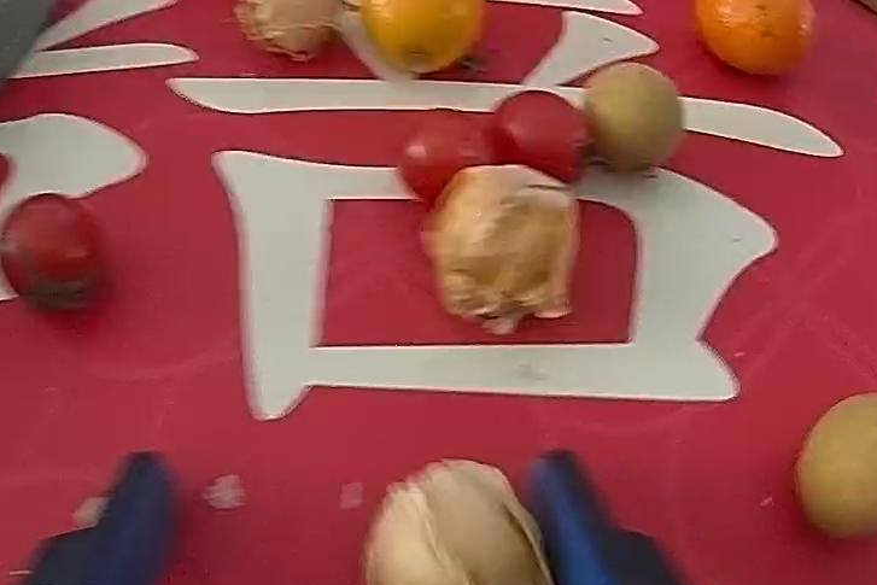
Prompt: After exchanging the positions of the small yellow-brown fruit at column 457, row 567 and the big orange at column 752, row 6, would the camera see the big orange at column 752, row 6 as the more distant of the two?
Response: no

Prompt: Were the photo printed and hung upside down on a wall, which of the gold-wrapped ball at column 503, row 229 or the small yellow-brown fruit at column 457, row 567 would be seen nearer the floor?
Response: the gold-wrapped ball

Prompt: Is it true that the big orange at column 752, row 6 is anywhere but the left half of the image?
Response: yes

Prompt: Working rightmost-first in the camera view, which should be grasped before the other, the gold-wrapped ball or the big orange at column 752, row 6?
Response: the big orange

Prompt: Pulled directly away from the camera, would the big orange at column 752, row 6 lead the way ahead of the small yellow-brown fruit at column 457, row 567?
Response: yes

